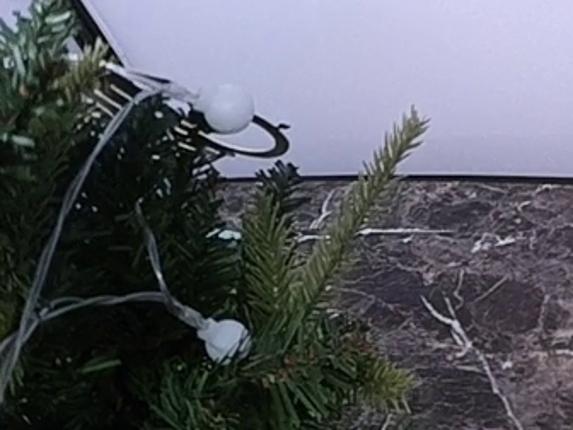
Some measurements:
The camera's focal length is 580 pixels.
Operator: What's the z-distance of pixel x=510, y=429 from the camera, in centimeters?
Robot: That's 38.3 centimeters.
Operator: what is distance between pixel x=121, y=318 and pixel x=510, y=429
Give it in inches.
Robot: approx 12.6 inches
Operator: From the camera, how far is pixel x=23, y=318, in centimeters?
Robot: I'd say 13.3 centimeters.
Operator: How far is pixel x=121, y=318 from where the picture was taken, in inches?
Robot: The depth is 7.0 inches.
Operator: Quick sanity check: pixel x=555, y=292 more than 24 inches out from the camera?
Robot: no
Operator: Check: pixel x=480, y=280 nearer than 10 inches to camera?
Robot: no
